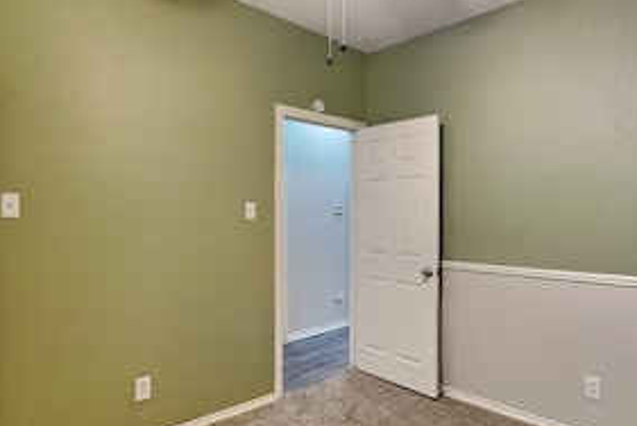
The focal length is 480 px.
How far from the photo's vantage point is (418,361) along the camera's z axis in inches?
132

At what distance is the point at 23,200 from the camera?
2304 millimetres

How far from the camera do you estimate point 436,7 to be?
3.06 metres

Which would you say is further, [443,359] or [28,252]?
[443,359]

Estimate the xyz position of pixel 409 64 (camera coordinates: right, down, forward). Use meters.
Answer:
(0.70, -1.11, 3.56)

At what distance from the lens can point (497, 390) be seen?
3026mm

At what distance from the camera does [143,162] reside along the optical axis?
2695mm

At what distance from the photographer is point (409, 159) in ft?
11.2

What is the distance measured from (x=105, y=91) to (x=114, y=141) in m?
0.26

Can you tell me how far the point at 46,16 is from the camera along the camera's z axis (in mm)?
2365

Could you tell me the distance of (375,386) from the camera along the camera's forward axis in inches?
137

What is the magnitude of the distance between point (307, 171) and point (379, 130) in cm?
158

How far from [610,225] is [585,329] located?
60 centimetres

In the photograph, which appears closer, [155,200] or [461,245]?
[155,200]

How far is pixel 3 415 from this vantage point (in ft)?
7.36

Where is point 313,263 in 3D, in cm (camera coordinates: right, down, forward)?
(-1, 53, 511)

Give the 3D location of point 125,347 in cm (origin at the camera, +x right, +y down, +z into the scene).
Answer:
(-100, 71, 262)

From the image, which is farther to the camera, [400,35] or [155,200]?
[400,35]

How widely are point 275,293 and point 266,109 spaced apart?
1.23 meters

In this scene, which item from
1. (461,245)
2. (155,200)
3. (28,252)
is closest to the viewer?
(28,252)

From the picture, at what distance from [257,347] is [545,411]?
1.81 m

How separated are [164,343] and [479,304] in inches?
78.1

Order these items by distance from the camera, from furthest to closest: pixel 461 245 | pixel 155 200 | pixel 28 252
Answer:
pixel 461 245, pixel 155 200, pixel 28 252
